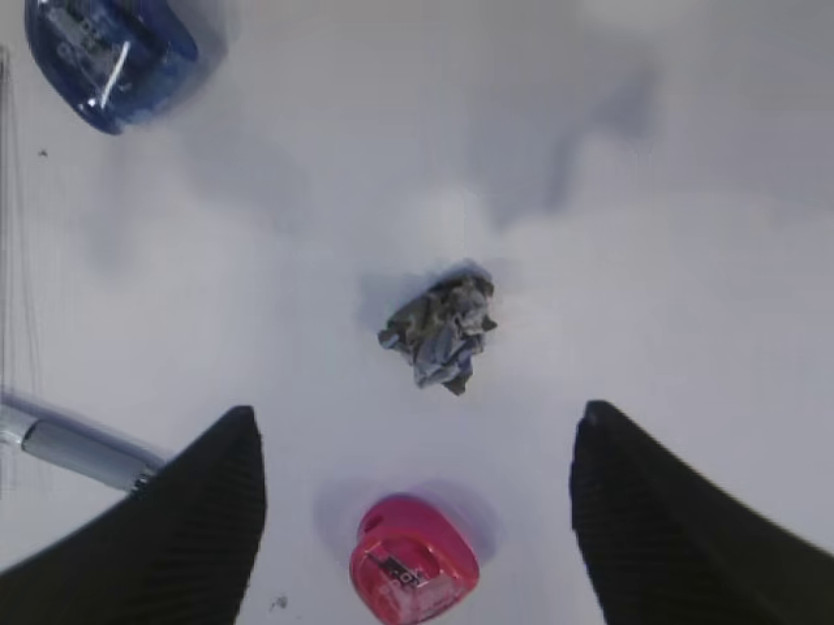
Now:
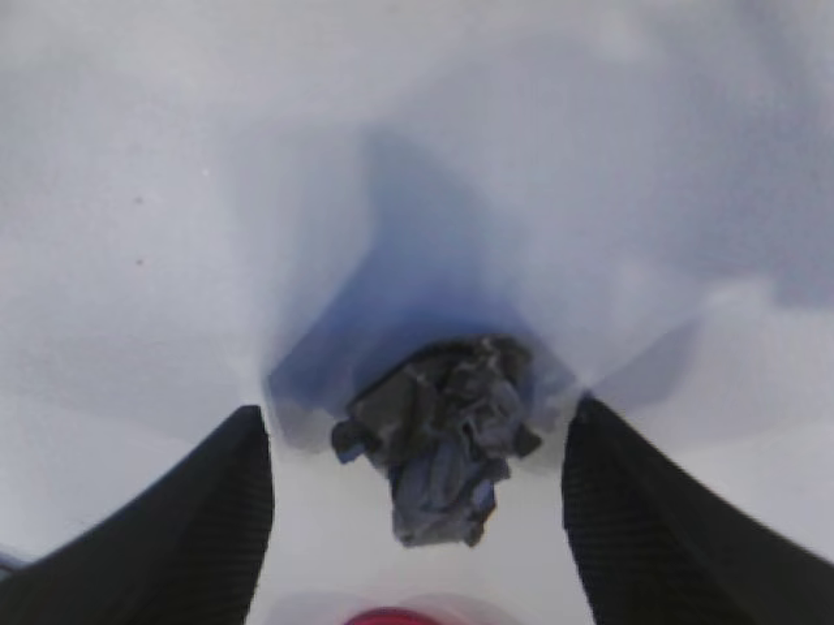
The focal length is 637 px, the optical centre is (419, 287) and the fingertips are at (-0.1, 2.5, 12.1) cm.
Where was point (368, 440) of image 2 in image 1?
[401, 332]
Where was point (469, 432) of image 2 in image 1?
[458, 322]
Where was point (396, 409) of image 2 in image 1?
[419, 306]
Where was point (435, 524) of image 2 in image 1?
[439, 370]
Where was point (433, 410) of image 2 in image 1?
[439, 310]
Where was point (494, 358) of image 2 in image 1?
[472, 282]
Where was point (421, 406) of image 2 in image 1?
[432, 308]
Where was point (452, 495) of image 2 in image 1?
[448, 357]
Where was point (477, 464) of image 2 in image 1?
[462, 341]
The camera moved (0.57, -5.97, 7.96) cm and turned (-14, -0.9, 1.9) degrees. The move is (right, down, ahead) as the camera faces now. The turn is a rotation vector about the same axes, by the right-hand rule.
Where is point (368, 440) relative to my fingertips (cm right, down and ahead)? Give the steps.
In image 1: (401, 332)
Lens distortion: small
Corrected for the turn = (401, 332) rotated by (14, 0.9, -1.9) degrees = (410, 176)
Shift in y = 176 - 440 = -264 px
Pixels from centre = 176 - 287 = -111 px
Depth = (focal length · move down - pixels from centre · move ahead) / shift = (637 · (-5.97) - (-111) · 7.96) / (-264) = (-3802.89 - (-883.56)) / (-264) = -2919.33 / (-264) = 11.1 cm
Right of the camera = (x - centre x) · depth / focal length = (368 - 419) · 11.1 / 637 = -0.9 cm
Down from the camera = (y - centre y) · depth / focal length = (440 - 287) · 11.1 / 637 = 2.7 cm
Offset = (right, down, depth) - fingertips = (-0.9, 2.7, 11.1) - (-0.1, 2.5, 12.1) = (-0.8, 0.2, -1.0) cm
Would the fingertips close on that exact spot? yes
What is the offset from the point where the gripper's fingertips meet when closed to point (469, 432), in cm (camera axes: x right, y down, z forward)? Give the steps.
In image 1: (458, 322)
Lens distortion: small
Corrected for the turn = (458, 322) rotated by (14, 0.9, -1.9) degrees = (467, 163)
Shift in y = 163 - 432 = -269 px
Pixels from centre = 163 - 287 = -124 px
Depth = (focal length · move down - pixels from centre · move ahead) / shift = (637 · (-5.97) - (-124) · 7.96) / (-269) = (-3802.89 - (-987.04)) / (-269) = -2815.85 / (-269) = 10.5 cm
Right of the camera = (x - centre x) · depth / focal length = (469 - 419) · 10.5 / 637 = 0.8 cm
Down from the camera = (y - centre y) · depth / focal length = (432 - 287) · 10.5 / 637 = 2.4 cm
Offset = (right, down, depth) - fingertips = (0.8, 2.4, 10.5) - (-0.1, 2.5, 12.1) = (0.9, -0.1, -1.6) cm
Would the fingertips close on that exact spot? yes
